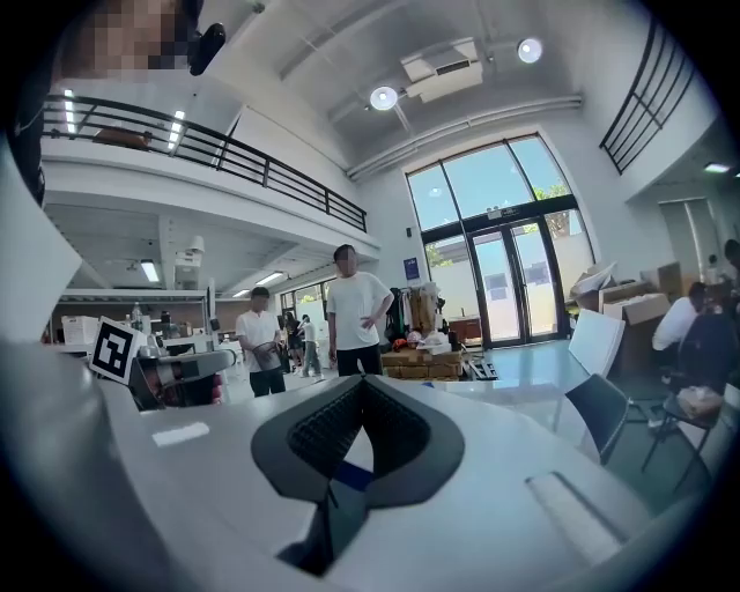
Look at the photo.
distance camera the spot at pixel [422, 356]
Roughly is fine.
The depth is 2.2m.
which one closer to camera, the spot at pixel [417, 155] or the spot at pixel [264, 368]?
Going with the spot at pixel [264, 368].
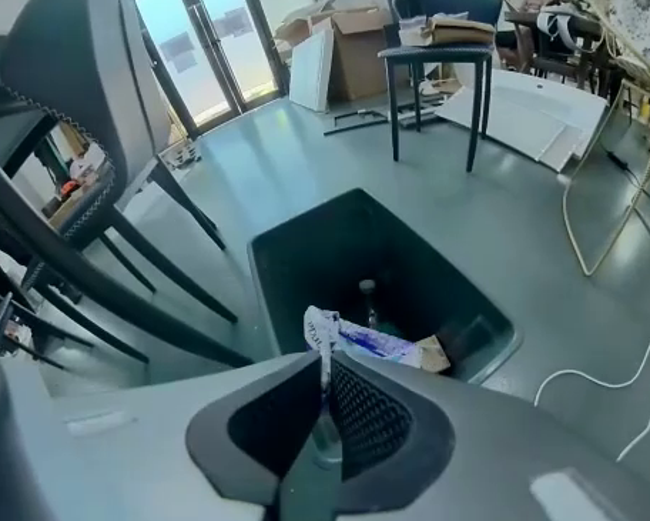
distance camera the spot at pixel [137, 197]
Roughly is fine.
The depth is 1.5m.
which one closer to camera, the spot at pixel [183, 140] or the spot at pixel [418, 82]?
Going with the spot at pixel [418, 82].
